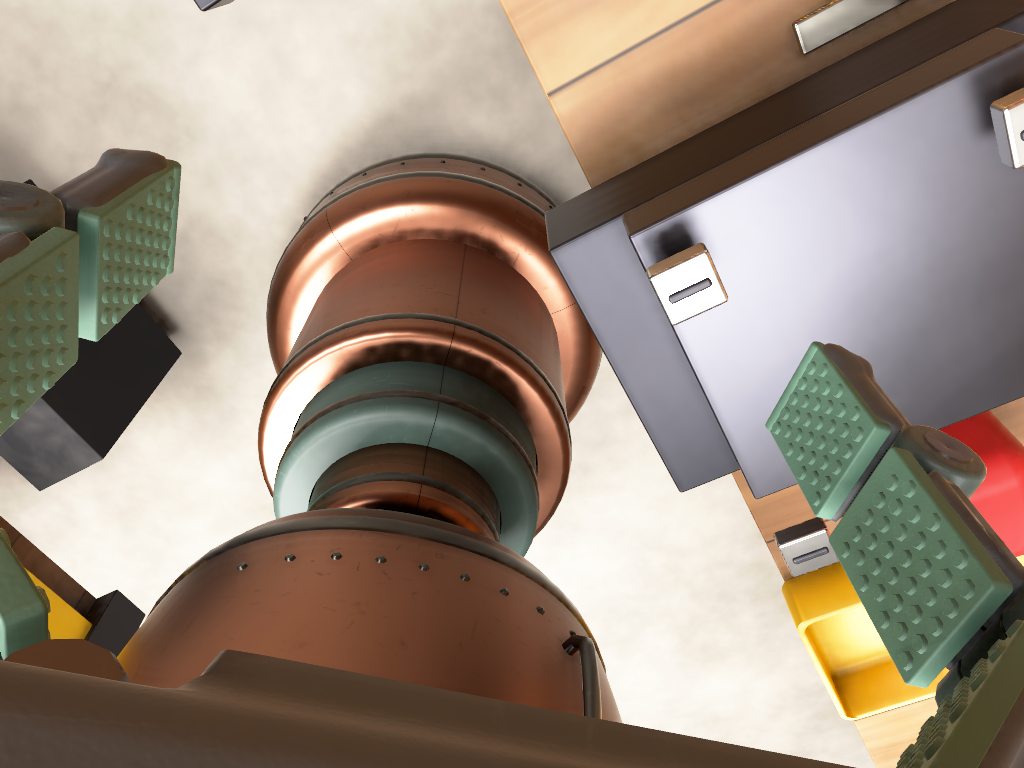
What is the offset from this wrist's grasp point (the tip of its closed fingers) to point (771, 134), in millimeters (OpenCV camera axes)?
(125, -101, 197)

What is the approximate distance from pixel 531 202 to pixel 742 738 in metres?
1.552

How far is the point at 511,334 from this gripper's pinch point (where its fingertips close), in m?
0.737

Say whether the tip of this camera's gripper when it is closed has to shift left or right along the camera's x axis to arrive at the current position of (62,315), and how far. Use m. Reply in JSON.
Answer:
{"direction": "left", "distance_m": 0.067}

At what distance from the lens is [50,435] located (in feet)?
3.394

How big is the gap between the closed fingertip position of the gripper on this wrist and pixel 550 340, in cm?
86.2

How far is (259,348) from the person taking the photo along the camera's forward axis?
137.6cm

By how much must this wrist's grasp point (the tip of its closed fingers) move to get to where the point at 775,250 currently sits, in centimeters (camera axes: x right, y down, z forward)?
(12.5, -4.5, 19.0)

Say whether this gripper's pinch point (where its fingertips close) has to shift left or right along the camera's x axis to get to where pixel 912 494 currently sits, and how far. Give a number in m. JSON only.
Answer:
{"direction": "right", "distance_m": 0.071}

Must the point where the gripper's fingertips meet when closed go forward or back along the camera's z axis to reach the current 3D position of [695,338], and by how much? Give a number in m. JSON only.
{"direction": "forward", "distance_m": 0.214}

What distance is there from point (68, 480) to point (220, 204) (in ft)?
2.282

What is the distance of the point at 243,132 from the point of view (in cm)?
118.0

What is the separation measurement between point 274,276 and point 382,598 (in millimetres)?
764

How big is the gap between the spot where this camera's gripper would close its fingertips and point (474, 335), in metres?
0.683

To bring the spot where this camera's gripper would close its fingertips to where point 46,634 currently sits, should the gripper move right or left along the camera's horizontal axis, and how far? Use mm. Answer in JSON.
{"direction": "left", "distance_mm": 38}

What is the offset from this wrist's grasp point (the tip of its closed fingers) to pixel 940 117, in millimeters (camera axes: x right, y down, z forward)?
(185, -96, 159)

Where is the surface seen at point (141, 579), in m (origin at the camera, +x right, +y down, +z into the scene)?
(-0.803, 0.423, 1.671)

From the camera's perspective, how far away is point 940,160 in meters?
0.338

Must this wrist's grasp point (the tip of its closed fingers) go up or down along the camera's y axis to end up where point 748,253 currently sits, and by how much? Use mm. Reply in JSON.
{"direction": "up", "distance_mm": 44}

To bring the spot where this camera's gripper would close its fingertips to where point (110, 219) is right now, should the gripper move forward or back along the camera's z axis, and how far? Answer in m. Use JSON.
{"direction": "back", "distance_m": 0.042}
